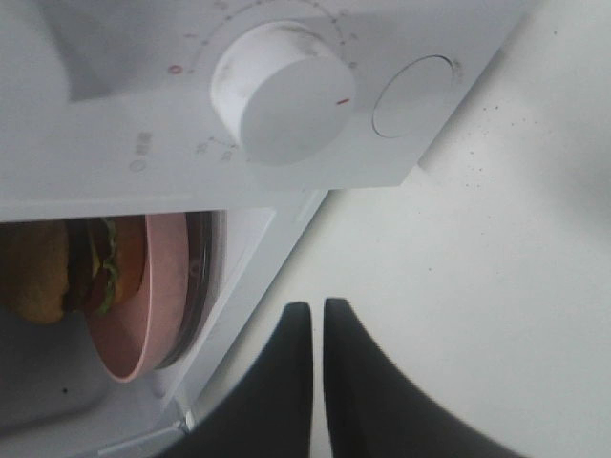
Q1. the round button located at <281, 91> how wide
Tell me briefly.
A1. For the round button located at <281, 91>, the width is 3.2 centimeters.

